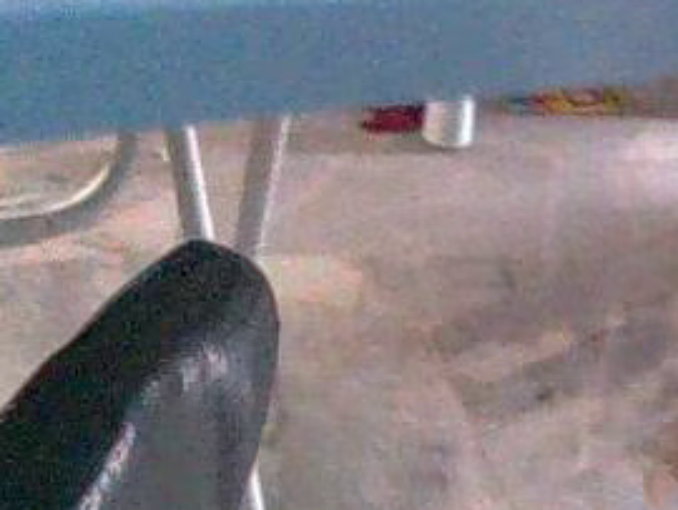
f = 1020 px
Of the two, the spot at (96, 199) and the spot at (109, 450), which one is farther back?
Looks like the spot at (96, 199).
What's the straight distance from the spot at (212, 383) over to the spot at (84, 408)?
Roughly 15 millimeters in a straight line.
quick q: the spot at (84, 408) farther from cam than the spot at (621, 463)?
No.
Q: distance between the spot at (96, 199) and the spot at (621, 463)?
It comes to 643 millimeters.
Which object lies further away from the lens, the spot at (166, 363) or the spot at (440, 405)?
The spot at (440, 405).
